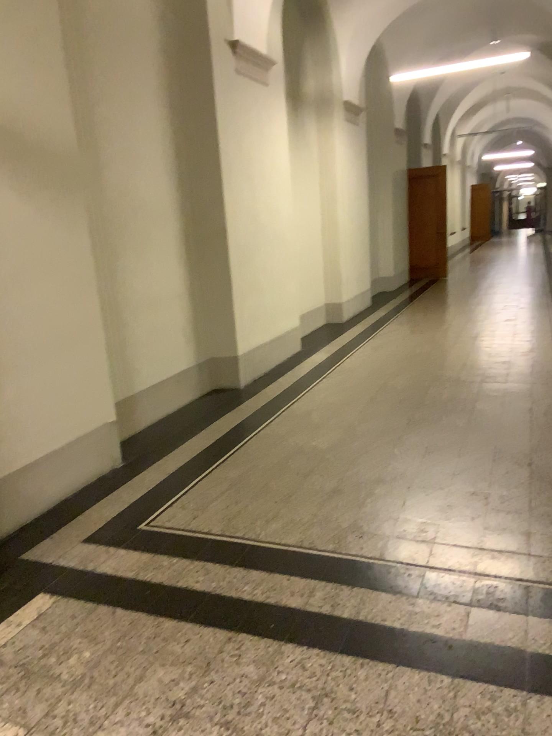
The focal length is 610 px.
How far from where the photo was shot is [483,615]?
7.44ft

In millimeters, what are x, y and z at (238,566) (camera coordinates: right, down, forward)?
(-171, 891, 2719)

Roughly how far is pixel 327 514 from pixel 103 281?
2.30 m

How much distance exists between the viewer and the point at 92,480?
3.78 metres

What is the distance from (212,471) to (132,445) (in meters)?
0.85

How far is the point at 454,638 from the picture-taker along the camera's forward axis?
215cm

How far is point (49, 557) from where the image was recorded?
2887 mm

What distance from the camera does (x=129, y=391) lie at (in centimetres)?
460

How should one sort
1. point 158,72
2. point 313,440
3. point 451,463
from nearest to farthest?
point 451,463 → point 313,440 → point 158,72

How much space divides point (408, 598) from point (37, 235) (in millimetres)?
2584

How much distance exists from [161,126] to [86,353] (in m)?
2.18

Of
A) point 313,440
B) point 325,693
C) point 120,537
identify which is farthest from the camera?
point 313,440

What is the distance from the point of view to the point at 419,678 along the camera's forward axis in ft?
6.49

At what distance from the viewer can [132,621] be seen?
238 cm

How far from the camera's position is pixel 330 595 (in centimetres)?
245

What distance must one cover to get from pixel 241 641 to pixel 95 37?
3881mm

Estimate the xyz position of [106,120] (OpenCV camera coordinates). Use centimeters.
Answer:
(-118, -170, 424)

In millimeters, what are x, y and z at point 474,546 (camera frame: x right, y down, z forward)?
(882, 807, 2738)

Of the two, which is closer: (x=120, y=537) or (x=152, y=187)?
(x=120, y=537)

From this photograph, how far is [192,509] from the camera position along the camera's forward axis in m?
3.29

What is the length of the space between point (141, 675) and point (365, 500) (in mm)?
1540

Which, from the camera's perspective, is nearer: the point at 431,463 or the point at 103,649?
the point at 103,649
